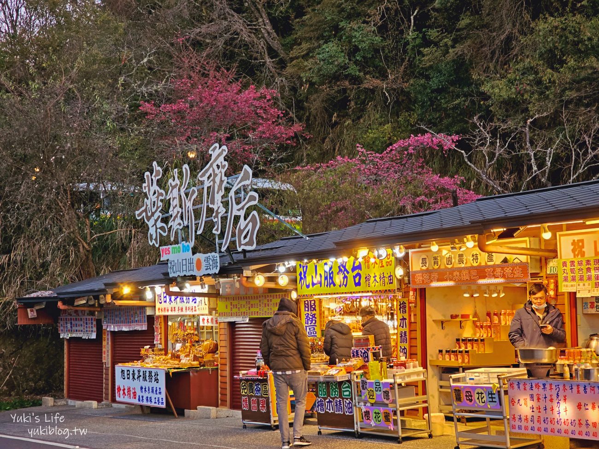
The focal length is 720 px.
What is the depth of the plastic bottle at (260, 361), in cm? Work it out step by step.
Opposite edges: (258, 349), (261, 369)
Real size: about 37.2 cm
Apparent size = sqrt((261 - 258)^2 + (369 - 349)^2) = 20 px
Depth = focal length * real size / apparent size = 720 * 37.2 / 20 = 1339.2 cm
